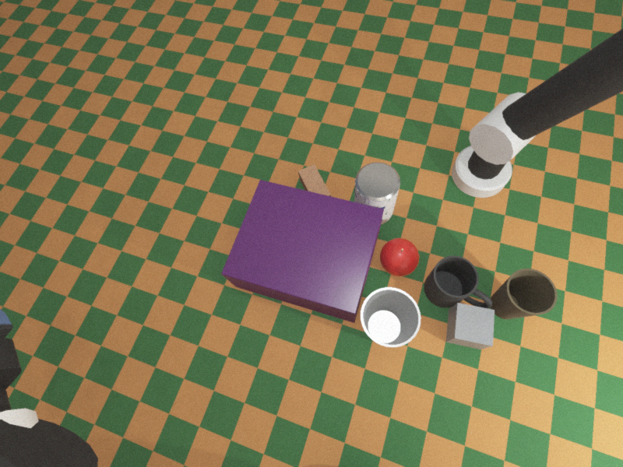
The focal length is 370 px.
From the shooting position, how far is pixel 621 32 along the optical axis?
14.99 inches

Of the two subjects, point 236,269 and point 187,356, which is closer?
point 236,269

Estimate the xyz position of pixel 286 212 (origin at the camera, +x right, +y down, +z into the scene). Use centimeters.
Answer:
(-4.2, -3.5, 62.8)

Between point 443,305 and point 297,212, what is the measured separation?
289mm

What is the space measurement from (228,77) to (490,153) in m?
0.609

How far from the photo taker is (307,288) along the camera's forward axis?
57.6 centimetres

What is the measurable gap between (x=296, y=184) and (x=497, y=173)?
1.225 feet

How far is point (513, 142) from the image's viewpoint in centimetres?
54.8

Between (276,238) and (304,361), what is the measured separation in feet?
0.692

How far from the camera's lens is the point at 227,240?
2.351 feet

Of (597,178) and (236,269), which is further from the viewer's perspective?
(597,178)

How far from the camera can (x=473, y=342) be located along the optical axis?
21.88 inches

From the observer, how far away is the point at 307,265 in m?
0.590

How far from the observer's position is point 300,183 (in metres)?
0.749

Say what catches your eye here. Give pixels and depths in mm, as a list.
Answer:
- mug (454, 282): 642 mm
- can (378, 187): 606 mm
- cup (525, 294): 595 mm
- box (305, 249): 600 mm

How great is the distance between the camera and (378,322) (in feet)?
2.062

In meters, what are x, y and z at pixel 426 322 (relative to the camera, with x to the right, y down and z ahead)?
(0.194, 0.150, 0.625)

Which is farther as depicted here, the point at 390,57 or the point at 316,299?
the point at 390,57
